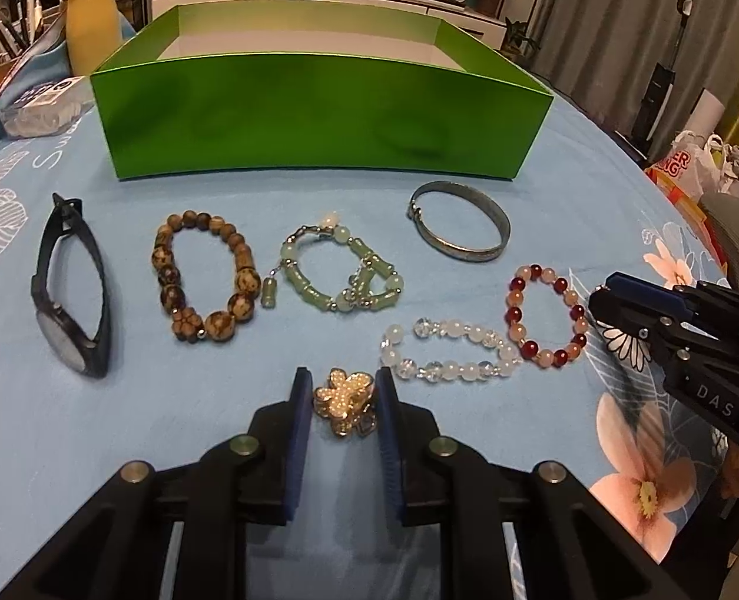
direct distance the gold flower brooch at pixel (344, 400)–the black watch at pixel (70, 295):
13.5 cm
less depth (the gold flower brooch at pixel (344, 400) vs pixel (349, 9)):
The gold flower brooch at pixel (344, 400)
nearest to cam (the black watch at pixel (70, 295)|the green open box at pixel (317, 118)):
The black watch
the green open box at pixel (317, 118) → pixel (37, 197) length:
19.1 cm
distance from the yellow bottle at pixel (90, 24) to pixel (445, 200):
40.5 cm
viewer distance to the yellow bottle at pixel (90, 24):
20.6 cm
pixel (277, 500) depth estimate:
6.0 cm
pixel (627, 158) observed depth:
37.0 cm
